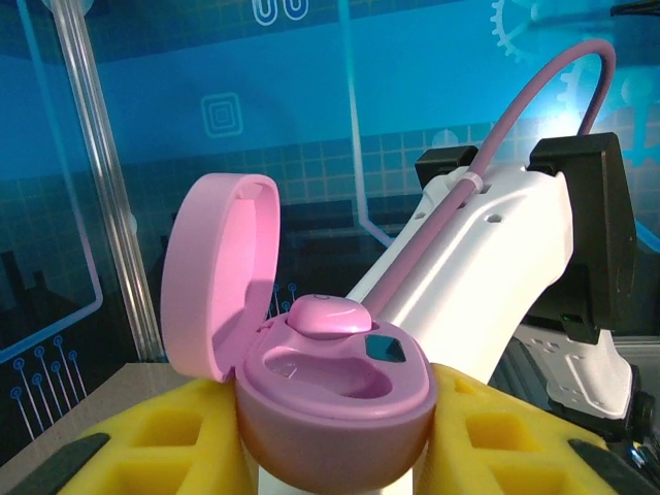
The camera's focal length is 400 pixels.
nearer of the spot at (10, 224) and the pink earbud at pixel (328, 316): The pink earbud at pixel (328, 316).
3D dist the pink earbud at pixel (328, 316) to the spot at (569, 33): 73.6 centimetres.
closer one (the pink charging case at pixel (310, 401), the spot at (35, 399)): The pink charging case at pixel (310, 401).
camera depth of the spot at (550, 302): 22.9 centimetres.
